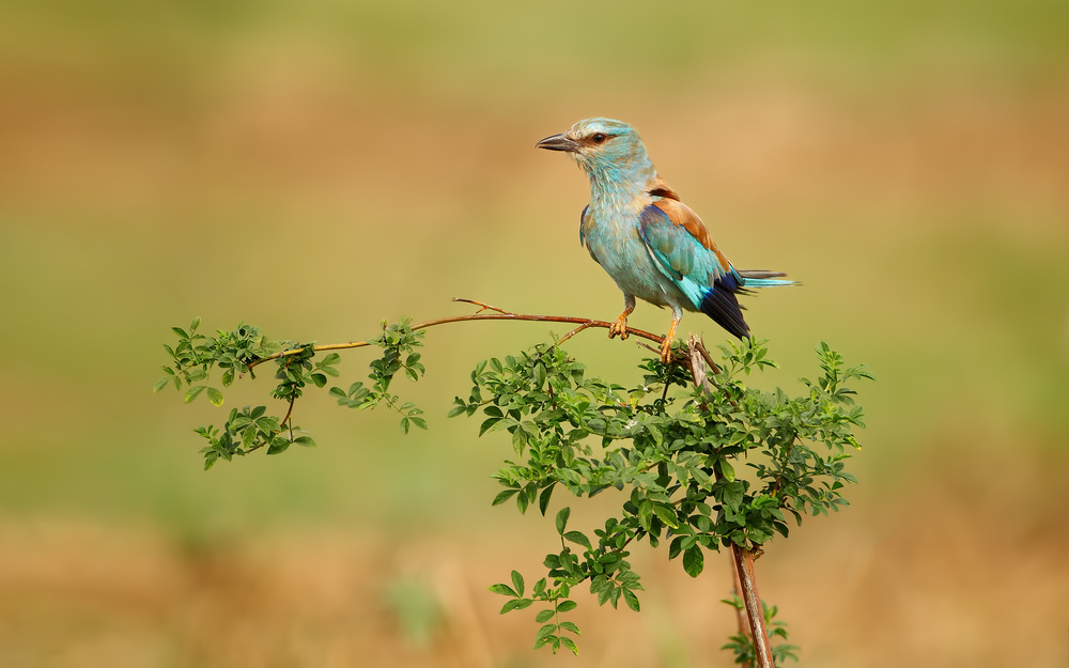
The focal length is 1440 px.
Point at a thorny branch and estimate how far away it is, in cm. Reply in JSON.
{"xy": [476, 316], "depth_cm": 108.5}
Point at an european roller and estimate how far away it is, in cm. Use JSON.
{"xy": [650, 232], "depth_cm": 133.6}
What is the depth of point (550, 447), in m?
1.024
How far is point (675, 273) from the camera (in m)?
1.325
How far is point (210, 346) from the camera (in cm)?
107.3
